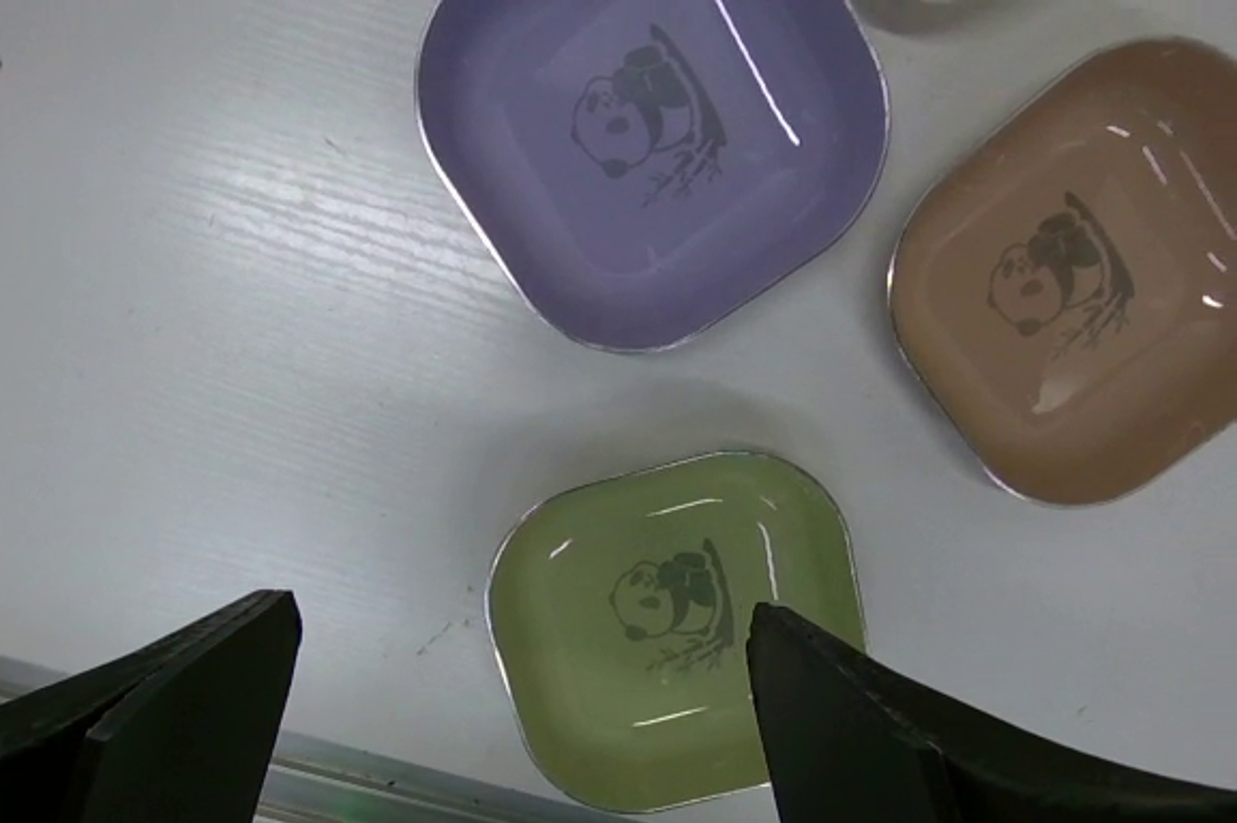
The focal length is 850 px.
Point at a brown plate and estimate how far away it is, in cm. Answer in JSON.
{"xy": [1062, 294], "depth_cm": 33.0}
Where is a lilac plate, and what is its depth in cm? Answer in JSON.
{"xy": [648, 159], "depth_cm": 31.7}
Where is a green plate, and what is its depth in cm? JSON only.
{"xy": [629, 584], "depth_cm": 35.8}
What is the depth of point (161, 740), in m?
0.10
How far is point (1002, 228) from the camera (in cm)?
32.3
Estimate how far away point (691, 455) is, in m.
0.35
